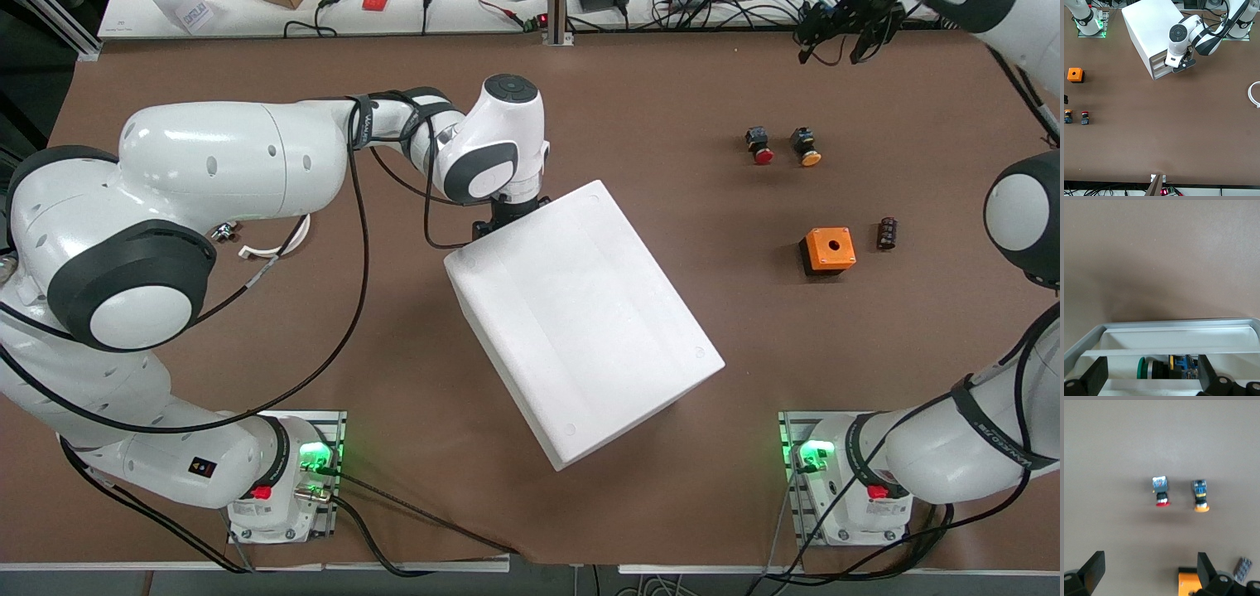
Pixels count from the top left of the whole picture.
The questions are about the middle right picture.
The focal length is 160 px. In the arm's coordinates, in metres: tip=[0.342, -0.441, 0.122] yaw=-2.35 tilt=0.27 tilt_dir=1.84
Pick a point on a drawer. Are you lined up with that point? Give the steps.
Drawer: at (1179, 350)
Going straight down, the gripper lands at: (1167, 312)
Gap right in the image ≈ 0.025 m
Gap up in the image ≈ -0.013 m
Image right, in the arm's axes = (cos(yaw), sin(yaw)) = (cos(-2.35), sin(-2.35)) = (-0.703, -0.711)
Image up, in the arm's axes = (-sin(yaw), cos(yaw)) = (0.711, -0.703)
Move = gap right × image right + gap up × image up = 0.025 × (-0.703, -0.711) + (-0.013) × (0.711, -0.703) = (-0.027, -0.009) m
New position = tip + move = (0.342, -0.441) + (-0.027, -0.009) = (0.315, -0.450) m
Distance to move = √((-0.027)² + (-0.009)²) = 0.028 m
Lined up (within 0.02 m)? 0.028 ≥ 0.02, so no
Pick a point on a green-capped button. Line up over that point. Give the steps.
Green-capped button: at (1164, 368)
Going straight down, the gripper lands at: (1167, 312)
Gap right in the image ≈ 0.010 m
Gap up in the image ≈ -0.024 m
Image right, in the arm's axes = (cos(yaw), sin(yaw)) = (cos(-2.35), sin(-2.35)) = (-0.703, -0.711)
Image up, in the arm's axes = (-sin(yaw), cos(yaw)) = (0.711, -0.703)
Move = gap right × image right + gap up × image up = 0.010 × (-0.703, -0.711) + (-0.024) × (0.711, -0.703) = (-0.024, 0.010) m
New position = tip + move = (0.342, -0.441) + (-0.024, 0.010) = (0.318, -0.431) m
Distance to move = √((-0.024)² + 0.010²) = 0.026 m
Lined up to begin with (within 0.02 m)? 0.026 ≥ 0.02, so no
